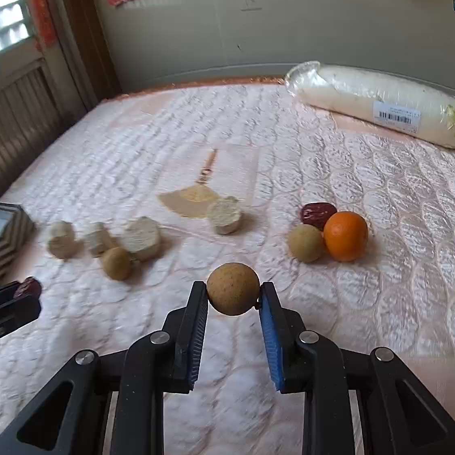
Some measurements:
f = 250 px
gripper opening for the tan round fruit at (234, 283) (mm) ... 24
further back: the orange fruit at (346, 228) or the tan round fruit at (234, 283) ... orange fruit
